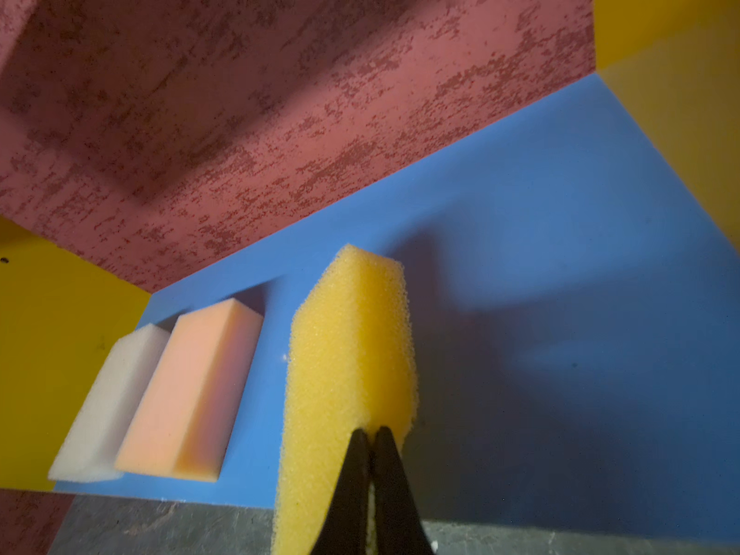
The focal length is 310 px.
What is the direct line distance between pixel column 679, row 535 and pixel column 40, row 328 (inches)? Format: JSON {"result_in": 18.3}
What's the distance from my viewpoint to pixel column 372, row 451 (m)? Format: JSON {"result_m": 0.087}
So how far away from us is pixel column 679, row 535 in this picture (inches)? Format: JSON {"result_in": 3.4}
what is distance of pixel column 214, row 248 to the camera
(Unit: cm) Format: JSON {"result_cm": 47.7}
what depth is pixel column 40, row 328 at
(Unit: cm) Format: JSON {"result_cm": 30.5}
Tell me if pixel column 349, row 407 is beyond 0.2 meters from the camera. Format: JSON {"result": false}
